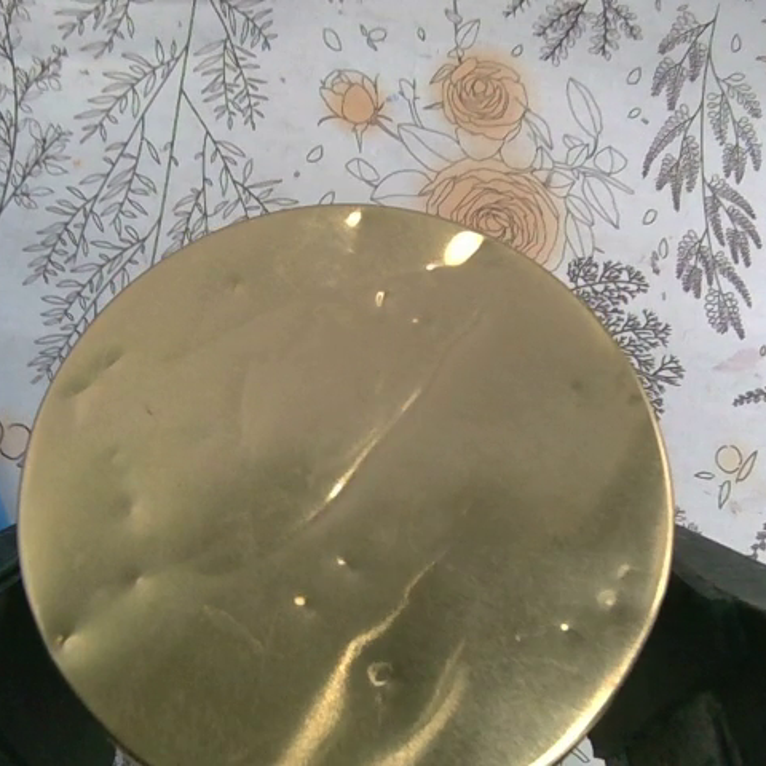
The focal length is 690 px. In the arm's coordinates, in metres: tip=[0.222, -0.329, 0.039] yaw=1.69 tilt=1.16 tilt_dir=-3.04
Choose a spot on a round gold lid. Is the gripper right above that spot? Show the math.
Round gold lid: pixel (345, 495)
Where the gripper would land: (355, 476)
Offset right in the image ≈ -0.004 m
Offset up in the image ≈ -0.013 m
Image right, in the arm's axes = (cos(yaw), sin(yaw)) = (cos(1.69), sin(1.69)) = (-0.119, 0.993)
Image up, in the arm's axes = (-sin(yaw), cos(yaw)) = (-0.993, -0.119)
Move = offset right × image right + offset up × image up = -0.004 × (-0.119, 0.993) + (-0.013) × (-0.993, -0.119) = (0.013, -0.002) m
Target = tip + move = (0.222, -0.329) + (0.013, -0.002) = (0.235, -0.331) m
Distance to move = √(0.013² + (-0.002)²) = 0.013 m
Lined up (within 0.02 m)? 0.013 < 0.02, so yes
